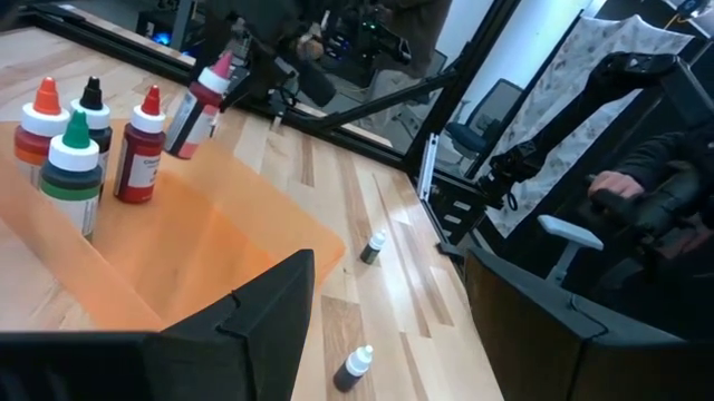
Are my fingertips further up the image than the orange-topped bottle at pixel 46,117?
no
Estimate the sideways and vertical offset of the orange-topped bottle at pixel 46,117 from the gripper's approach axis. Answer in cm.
24.2 cm left, 2.6 cm up
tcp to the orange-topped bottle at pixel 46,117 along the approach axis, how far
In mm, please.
about 172 mm
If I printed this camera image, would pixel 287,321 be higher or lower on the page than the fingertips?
lower
